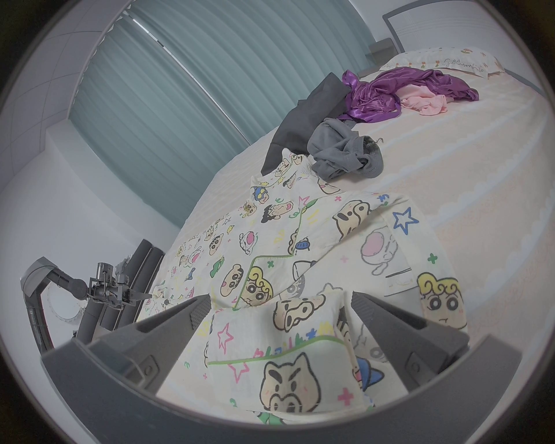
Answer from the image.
Camera distance of the point at 297,146?
=> around 32.2 cm
How much larger is the depth of the point at 290,155 than that of the point at 247,312?
=> around 18.6 cm
Checking: how far is the point at 396,122 from the point at 297,146?
=> around 22.3 cm
distance from camera to the point at 195,102?
=> around 106.3 cm
